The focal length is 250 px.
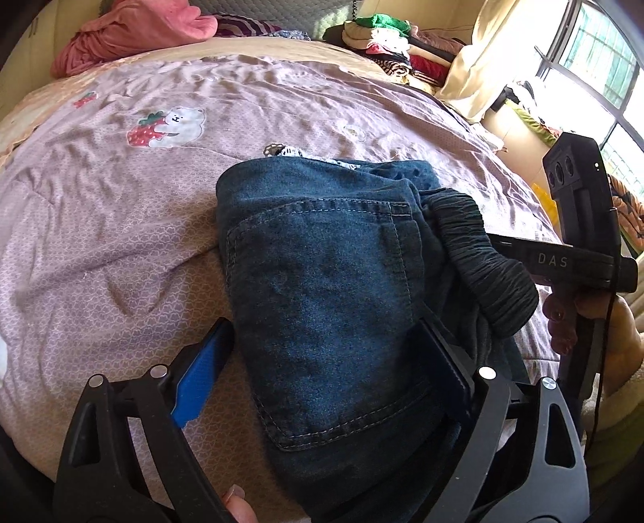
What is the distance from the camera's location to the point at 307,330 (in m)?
0.087

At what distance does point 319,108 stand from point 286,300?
29.4cm

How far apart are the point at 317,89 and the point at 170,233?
379mm

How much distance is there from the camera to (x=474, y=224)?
0.125 metres

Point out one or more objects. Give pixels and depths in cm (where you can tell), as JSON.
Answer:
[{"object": "window", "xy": [604, 68]}, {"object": "pink bedspread", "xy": [120, 225], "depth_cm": 11.7}]

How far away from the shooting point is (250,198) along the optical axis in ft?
0.366

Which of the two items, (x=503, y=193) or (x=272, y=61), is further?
(x=272, y=61)

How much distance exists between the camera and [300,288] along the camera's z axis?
93 millimetres

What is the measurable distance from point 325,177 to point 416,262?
6.4cm

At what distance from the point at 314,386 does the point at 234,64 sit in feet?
1.901

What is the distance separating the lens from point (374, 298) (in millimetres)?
99

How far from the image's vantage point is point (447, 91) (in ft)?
4.138

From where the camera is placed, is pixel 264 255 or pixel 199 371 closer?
pixel 199 371

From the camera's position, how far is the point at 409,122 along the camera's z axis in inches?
14.35

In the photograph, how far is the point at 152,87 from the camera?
0.854 ft

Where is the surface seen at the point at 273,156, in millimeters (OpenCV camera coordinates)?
(-25, -54, 124)

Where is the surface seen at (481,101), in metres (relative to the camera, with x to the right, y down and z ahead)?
(1.082, -1.052, 1.166)

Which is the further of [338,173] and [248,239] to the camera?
[338,173]
